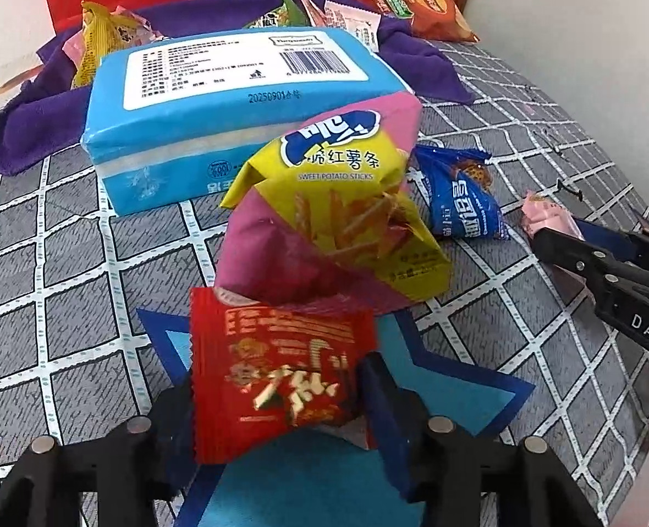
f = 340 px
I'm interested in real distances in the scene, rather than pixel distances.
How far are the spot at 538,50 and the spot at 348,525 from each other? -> ~71.7 cm
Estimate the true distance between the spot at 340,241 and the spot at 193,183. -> roughly 8.3 cm
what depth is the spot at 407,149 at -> It's 11.2 cm away.
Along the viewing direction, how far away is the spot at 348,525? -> 9.3 cm, roughly.
